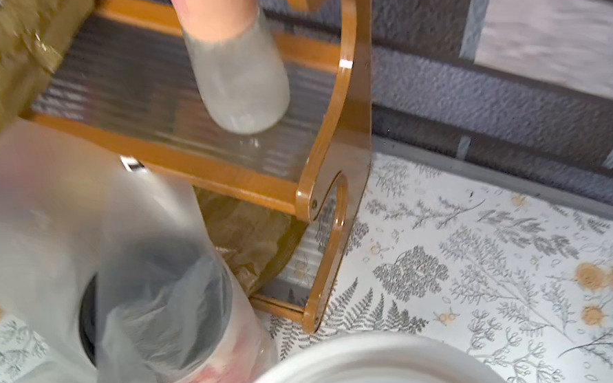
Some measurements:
Compared with the point at (x=294, y=150), is the point at (x=450, y=137) farther from the camera?
A. Yes
B. No
A. Yes
Could you figure out which of the point at (x=472, y=335) and the point at (x=227, y=349) is farther away?
A. the point at (x=227, y=349)
B. the point at (x=472, y=335)
B. the point at (x=472, y=335)
For the point at (x=598, y=205) and the point at (x=574, y=42), whose distance to the camera is larger?
A. the point at (x=574, y=42)
B. the point at (x=598, y=205)
B. the point at (x=598, y=205)
